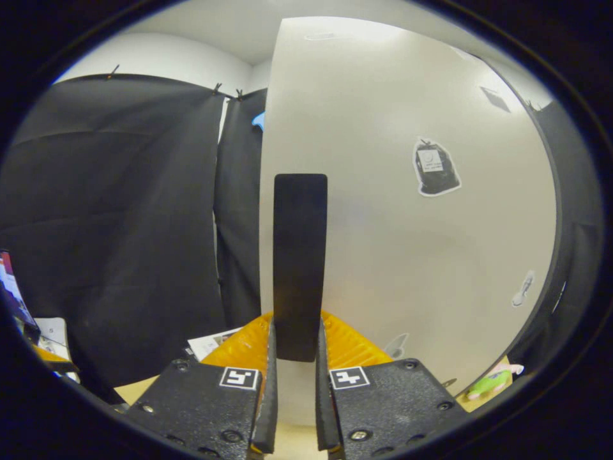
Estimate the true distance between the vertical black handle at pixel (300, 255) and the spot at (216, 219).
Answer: 962 millimeters
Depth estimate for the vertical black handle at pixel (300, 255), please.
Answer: 115 millimeters
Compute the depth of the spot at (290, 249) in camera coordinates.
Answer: 115 millimeters
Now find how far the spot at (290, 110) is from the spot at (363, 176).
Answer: 93 millimeters
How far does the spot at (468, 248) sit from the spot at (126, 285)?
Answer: 1063 millimeters
